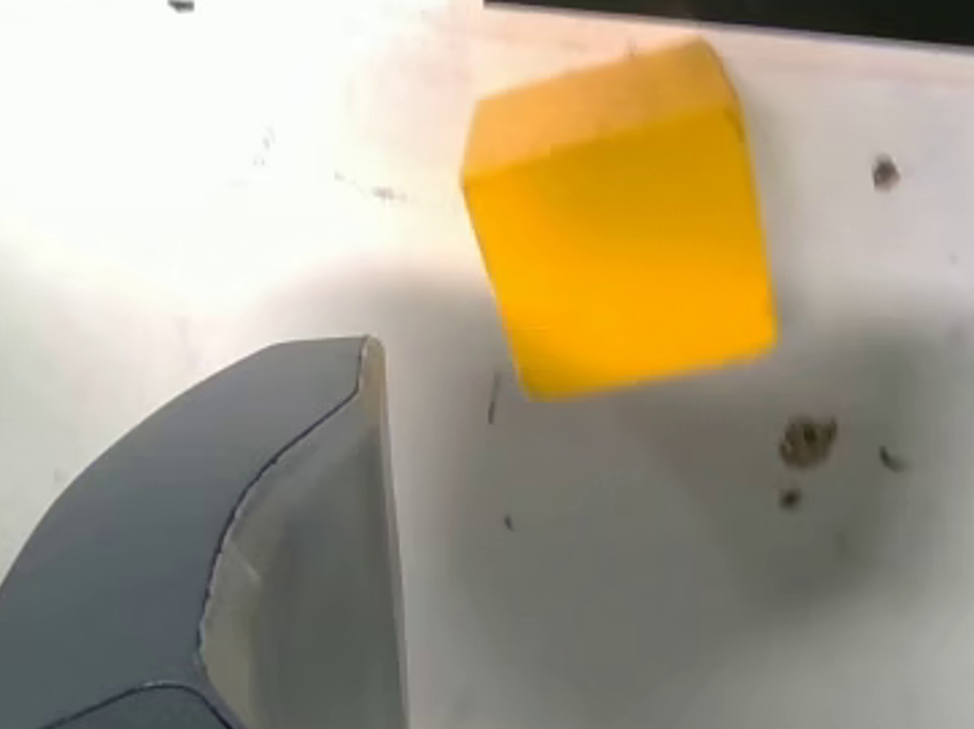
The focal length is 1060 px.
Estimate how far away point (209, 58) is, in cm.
18.8
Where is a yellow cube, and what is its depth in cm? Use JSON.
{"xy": [608, 190], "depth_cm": 14.9}
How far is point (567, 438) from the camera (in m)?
0.221
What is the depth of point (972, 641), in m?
0.235
